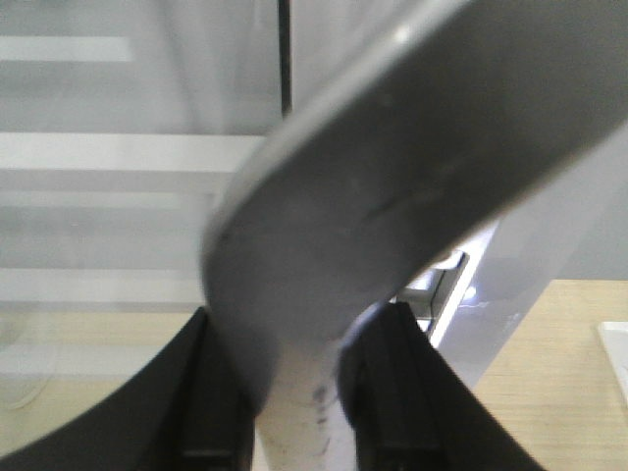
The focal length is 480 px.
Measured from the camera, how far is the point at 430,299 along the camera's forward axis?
0.233 m

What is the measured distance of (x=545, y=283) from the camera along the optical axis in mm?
204

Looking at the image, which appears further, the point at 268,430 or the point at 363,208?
the point at 268,430

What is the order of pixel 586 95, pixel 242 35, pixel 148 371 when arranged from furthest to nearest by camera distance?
1. pixel 242 35
2. pixel 148 371
3. pixel 586 95

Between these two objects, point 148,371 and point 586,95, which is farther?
point 148,371

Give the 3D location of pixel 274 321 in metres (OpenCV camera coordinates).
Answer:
(-0.004, 0.016, 0.070)

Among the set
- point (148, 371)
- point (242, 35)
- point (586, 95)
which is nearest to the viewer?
point (586, 95)

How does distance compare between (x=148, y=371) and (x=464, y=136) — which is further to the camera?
(x=148, y=371)

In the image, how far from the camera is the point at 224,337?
0.077 meters

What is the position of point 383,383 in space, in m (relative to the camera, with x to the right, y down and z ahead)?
(0.013, 0.027, 0.077)

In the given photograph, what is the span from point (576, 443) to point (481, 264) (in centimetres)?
104.3

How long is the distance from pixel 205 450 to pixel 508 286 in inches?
6.73

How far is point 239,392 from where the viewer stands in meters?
0.083

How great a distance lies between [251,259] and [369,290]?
1.7 centimetres

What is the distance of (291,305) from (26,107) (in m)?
0.156

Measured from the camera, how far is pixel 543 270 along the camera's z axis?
0.198 m

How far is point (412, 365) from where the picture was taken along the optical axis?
81 mm

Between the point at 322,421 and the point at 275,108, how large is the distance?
12.5 centimetres

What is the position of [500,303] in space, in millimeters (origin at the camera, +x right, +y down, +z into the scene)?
(88, 40, 218)

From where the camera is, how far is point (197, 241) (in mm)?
245

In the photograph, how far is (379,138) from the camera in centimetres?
5.0

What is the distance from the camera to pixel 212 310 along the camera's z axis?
73 mm

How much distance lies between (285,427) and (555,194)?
126 mm
